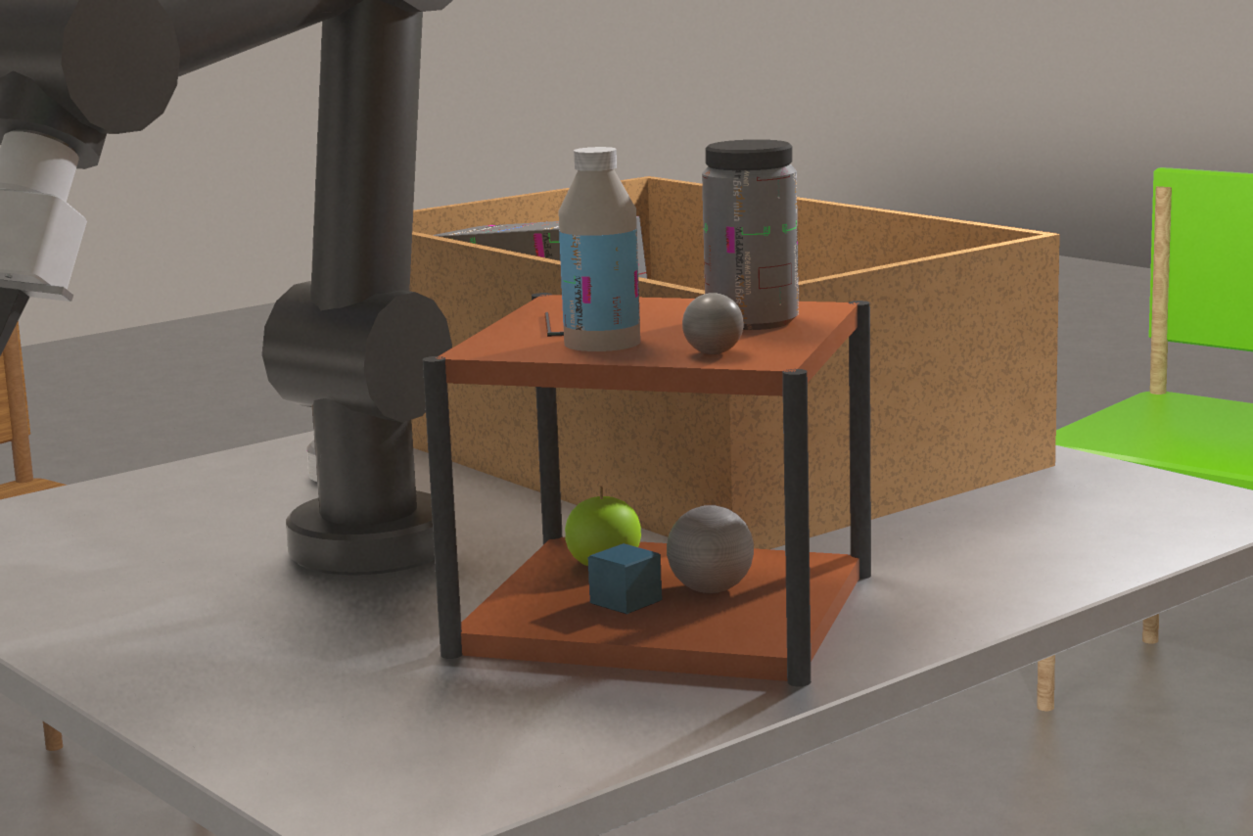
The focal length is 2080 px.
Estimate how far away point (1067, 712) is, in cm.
343.1
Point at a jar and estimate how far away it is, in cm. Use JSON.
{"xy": [752, 229], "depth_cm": 150.2}
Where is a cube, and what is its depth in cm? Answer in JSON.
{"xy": [625, 579], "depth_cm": 153.8}
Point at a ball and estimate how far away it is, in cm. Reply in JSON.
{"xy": [713, 323], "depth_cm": 142.9}
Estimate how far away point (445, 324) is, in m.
1.729
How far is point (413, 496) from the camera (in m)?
1.757
